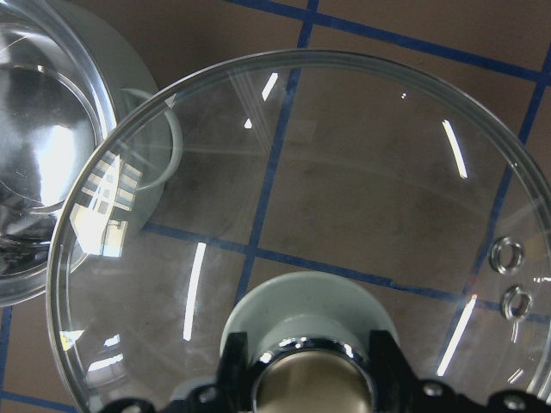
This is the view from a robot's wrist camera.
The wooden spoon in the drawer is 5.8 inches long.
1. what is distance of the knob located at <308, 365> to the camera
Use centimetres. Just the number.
12.4
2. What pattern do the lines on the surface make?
Grid
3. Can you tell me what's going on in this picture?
A clear, round glass lid is seen up close above a brown surface with blue lines, with a shiny metal pot at the left and the gripper at the bottom edge.
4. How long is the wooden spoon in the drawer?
5.8 inches
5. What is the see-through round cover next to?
It is next to a shiny metal pot.
